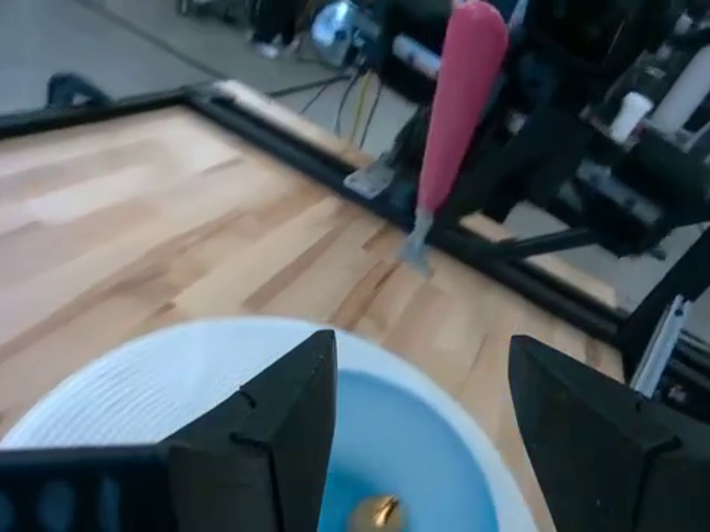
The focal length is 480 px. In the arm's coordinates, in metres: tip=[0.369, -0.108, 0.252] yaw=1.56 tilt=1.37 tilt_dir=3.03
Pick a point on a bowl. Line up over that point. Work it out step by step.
Bowl: pixel (397, 444)
Going straight down, the gripper lands: below the image
Gap right in the image ≈ 0.094 m
Gap up in the image ≈ 0.138 m
Image right, in the arm's axes = (cos(yaw), sin(yaw)) = (cos(1.56), sin(1.56)) = (0.011, 1.000)
Image up, in the arm's axes = (-sin(yaw), cos(yaw)) = (-1.000, 0.011)
Move = gap right * image right + gap up * image up = 0.094 * (0.011, 1.000) + 0.138 * (-1.000, 0.011) = (-0.137, 0.096) m
Goal = tip + move = (0.369, -0.108) + (-0.137, 0.096) = (0.232, -0.012) m
Distance to move = sqrt((-0.137)^2 + 0.096^2) = 0.167 m
Lined up already (within 0.02 m)? 0.167 >= 0.02, so no
